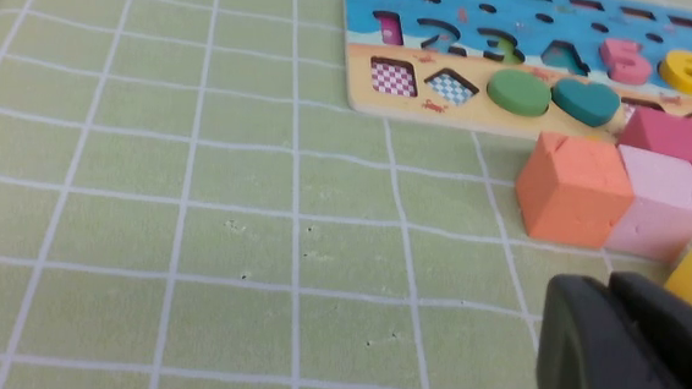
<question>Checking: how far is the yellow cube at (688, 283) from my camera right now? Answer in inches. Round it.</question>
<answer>12 inches.</answer>
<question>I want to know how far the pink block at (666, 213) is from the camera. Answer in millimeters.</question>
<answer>319 millimeters.</answer>
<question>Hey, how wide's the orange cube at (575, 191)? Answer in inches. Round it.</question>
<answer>2 inches.</answer>
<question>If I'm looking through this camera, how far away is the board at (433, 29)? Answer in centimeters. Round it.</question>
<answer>45 centimeters.</answer>
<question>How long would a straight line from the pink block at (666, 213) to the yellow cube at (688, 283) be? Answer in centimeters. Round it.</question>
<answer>3 centimeters.</answer>
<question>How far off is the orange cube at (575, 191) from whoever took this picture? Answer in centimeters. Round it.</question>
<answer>31 centimeters.</answer>
